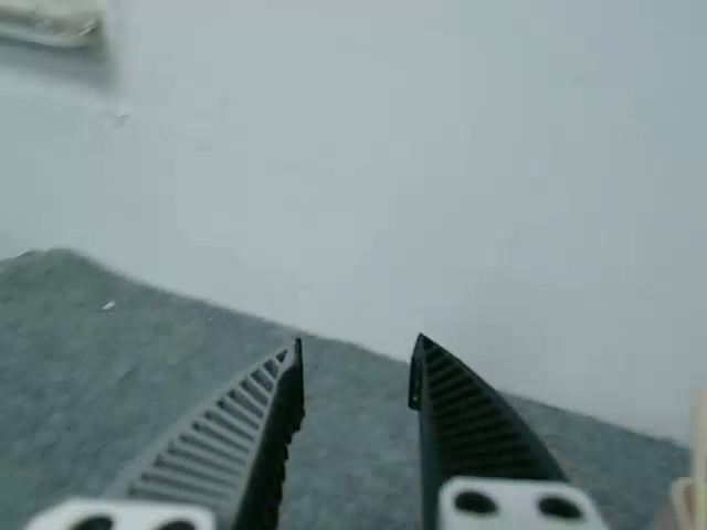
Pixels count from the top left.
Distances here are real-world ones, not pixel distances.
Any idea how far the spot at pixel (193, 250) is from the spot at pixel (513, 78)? 357 millimetres
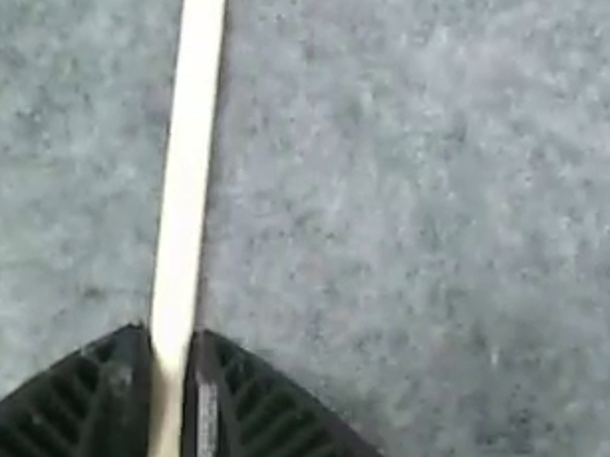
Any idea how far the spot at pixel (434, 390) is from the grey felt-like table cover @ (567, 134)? 49 millimetres
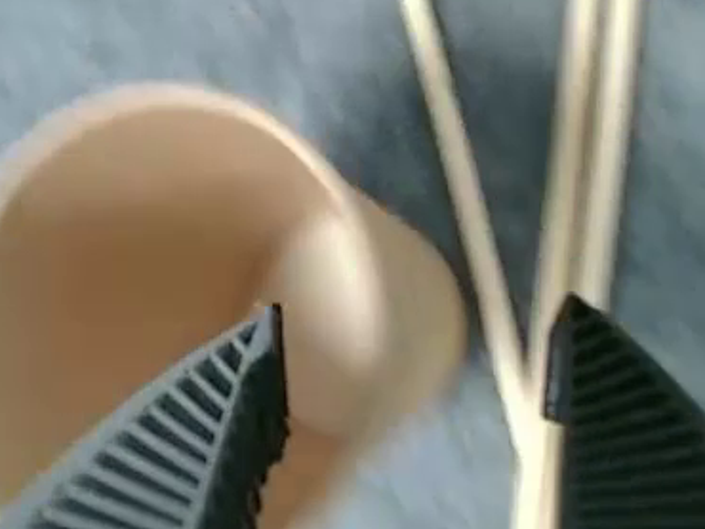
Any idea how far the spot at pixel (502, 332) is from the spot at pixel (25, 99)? 156 millimetres
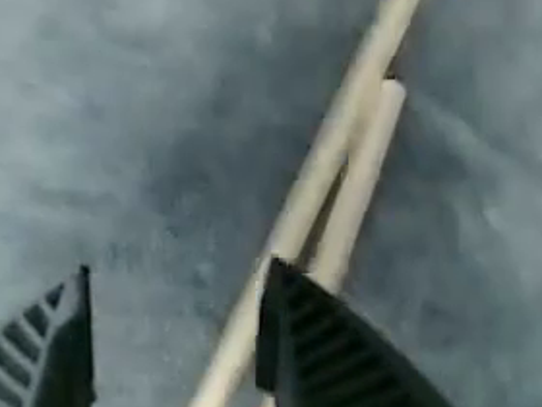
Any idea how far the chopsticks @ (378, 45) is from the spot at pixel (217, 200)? 42 millimetres
